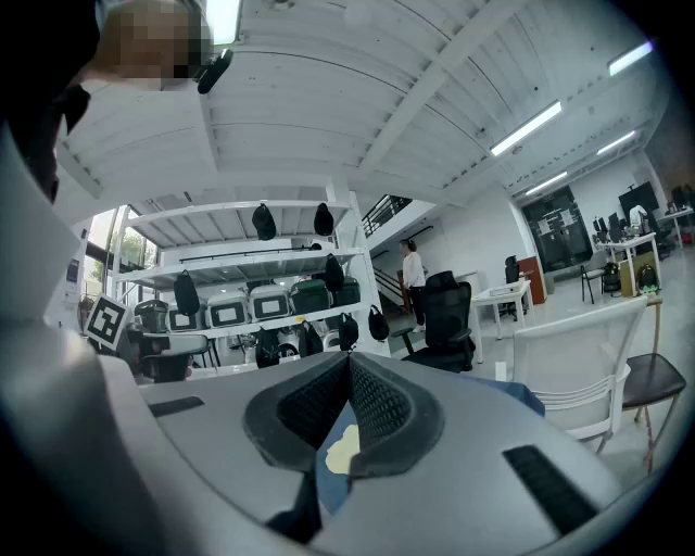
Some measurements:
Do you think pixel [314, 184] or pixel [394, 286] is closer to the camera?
Pixel [314, 184] is closer to the camera.
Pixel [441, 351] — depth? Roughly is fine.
Around 127 centimeters.
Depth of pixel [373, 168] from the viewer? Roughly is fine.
I'd say 215 centimeters.
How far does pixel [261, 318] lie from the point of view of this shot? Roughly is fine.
108 centimeters.
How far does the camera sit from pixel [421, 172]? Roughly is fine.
251 centimeters, roughly.
